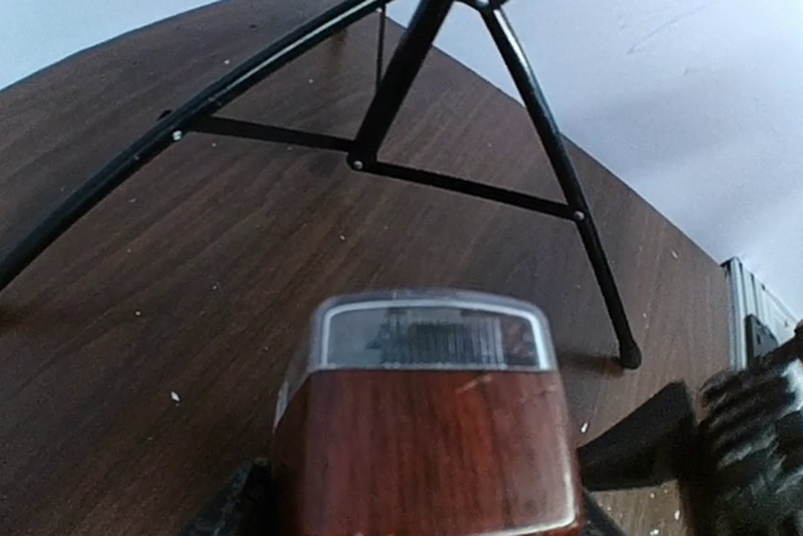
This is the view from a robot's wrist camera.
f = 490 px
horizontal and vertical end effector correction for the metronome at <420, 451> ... right: 0.002 m / up: 0.039 m
